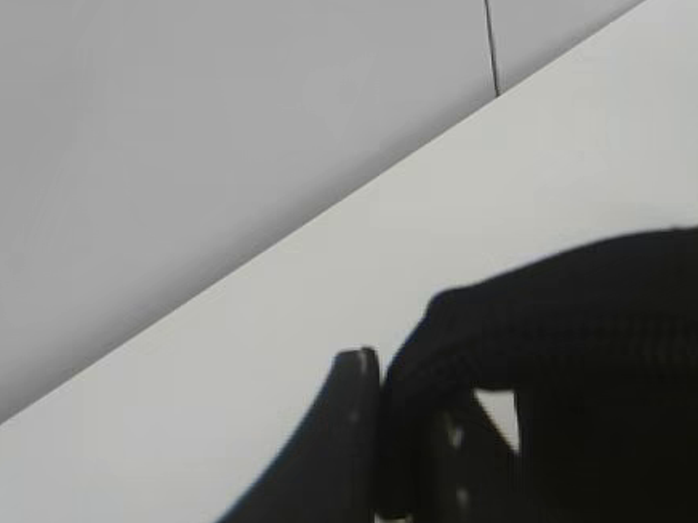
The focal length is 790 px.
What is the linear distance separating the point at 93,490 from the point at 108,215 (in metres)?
0.135

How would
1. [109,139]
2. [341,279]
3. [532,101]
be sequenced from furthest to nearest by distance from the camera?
[532,101]
[341,279]
[109,139]

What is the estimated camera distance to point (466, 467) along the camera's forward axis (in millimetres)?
86

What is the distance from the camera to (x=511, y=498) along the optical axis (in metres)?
0.081

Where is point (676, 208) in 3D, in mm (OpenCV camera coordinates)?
(178, -29, 423)

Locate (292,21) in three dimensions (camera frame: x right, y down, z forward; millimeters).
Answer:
(-32, -133, 429)

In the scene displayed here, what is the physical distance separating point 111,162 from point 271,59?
10.3 cm

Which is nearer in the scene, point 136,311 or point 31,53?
point 31,53

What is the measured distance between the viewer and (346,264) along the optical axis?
1.469ft

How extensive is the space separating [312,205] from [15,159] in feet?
0.598

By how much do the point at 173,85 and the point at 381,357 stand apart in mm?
175

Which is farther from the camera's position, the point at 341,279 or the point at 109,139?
the point at 341,279

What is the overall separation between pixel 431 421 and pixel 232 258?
15.41 inches

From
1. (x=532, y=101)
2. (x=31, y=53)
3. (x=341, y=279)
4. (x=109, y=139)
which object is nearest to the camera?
(x=31, y=53)

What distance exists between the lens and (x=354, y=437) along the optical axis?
0.093 meters

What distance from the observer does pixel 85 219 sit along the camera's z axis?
0.410m

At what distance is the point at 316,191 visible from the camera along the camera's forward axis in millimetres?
495

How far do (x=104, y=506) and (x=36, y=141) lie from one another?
169 millimetres

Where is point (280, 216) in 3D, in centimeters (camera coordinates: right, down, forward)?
(-4.2, -2.8, 48.8)

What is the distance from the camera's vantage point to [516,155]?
19.20 inches

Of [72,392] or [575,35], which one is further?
[575,35]

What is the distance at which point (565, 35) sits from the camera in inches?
22.62

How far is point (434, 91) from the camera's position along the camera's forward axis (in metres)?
0.519
